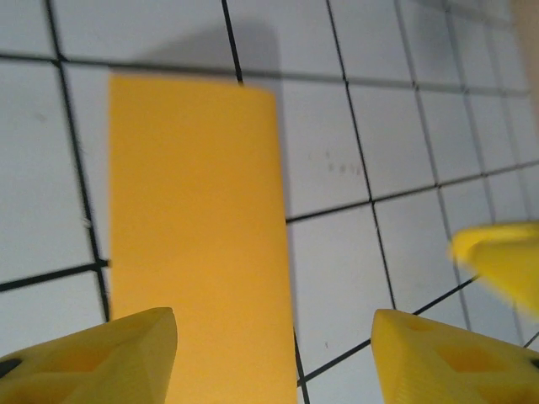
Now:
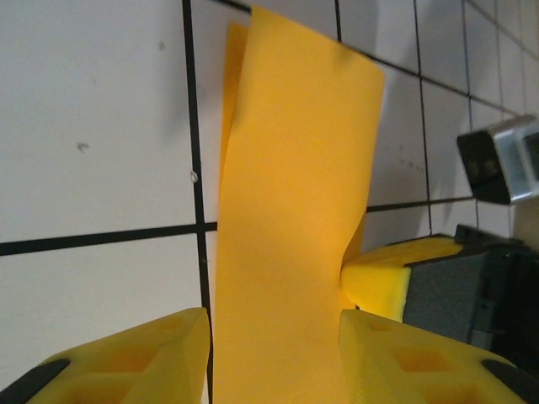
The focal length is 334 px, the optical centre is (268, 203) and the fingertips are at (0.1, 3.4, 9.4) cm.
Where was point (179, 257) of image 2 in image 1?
[78, 294]
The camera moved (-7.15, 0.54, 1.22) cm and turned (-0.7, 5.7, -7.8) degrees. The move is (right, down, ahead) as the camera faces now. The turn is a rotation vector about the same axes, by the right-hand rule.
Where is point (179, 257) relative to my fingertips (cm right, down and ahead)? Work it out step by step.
In image 1: (78, 294)
Lens distortion: small
With the camera's turn undone = (78, 294) rotated by (0.7, -5.7, 7.8) degrees = (21, 265)
Shift in x = 21 − 179 = -158 px
Pixels from centre = 21 − 268 = -247 px
Depth = (focal length × move right − pixels from centre × move ahead) / shift = (334 × (-7.15) − (-247) × 1.22) / (-158) = (-2388.1 − (-301.34)) / (-158) = -2086.76 / (-158) = 13.2 cm
Right of the camera = (x − centre x) × depth / focal length = (179 − 268) × 13.2 / 334 = -3.5 cm
Down from the camera = (y − centre y) × depth / focal length = (257 − 203) × 13.2 / 334 = 2.1 cm
From the fingertips = (right, down, depth) − fingertips = (-3.5, 2.1, 13.2) − (0.1, 3.4, 9.4) = (-3.6, -1.3, 3.8) cm
Between the fingers? no
